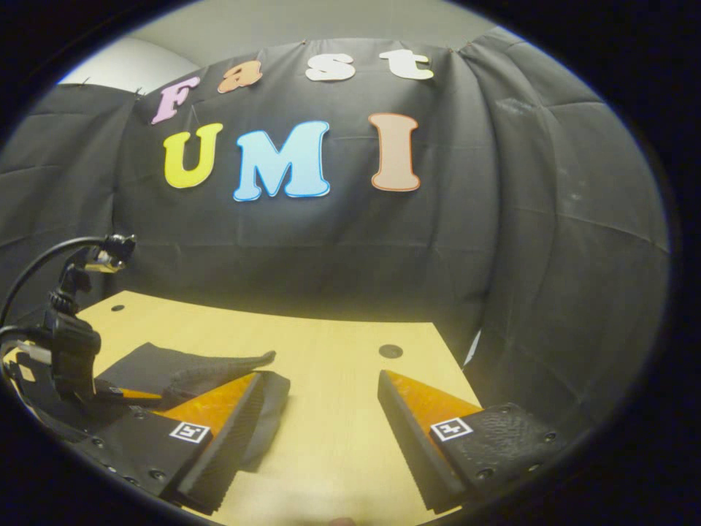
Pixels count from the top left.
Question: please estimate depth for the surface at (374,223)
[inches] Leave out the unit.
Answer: 25.5

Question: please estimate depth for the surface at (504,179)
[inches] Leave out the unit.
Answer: 22.5

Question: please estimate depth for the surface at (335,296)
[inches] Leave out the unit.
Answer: 26.4

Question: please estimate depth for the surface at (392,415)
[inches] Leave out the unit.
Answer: 4.1

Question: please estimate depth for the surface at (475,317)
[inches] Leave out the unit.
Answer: 27.6

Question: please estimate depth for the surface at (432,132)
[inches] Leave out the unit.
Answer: 24.1

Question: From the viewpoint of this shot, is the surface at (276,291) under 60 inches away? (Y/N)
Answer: Y.

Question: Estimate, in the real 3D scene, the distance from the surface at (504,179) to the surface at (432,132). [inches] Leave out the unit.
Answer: 11.1

